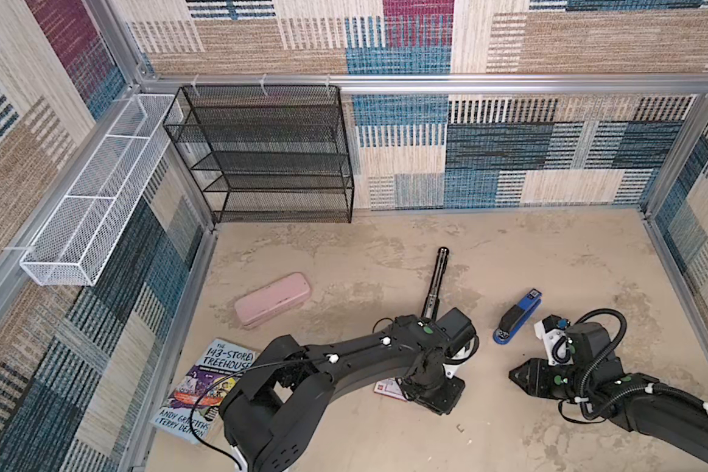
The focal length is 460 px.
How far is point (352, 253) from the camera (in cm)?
116.2
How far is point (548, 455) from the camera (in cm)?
84.5
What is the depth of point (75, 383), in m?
0.771
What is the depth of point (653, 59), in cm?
97.2
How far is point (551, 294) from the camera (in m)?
1.070
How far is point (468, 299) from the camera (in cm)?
106.6
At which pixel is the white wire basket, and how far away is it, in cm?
(76, 239), 71.9 cm
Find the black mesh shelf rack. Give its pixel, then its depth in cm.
(261, 154), 112.7 cm
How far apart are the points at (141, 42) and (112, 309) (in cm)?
52.0
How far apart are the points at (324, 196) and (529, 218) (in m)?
0.551
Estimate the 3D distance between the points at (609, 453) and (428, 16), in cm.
88.6
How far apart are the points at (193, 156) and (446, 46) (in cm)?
65.2
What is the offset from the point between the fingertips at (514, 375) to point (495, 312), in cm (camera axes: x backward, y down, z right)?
-14.1, -10.7, -1.1
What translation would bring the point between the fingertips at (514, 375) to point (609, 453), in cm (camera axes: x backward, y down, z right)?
5.4, 12.9, 16.4
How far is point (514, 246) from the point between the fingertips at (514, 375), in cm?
38.0
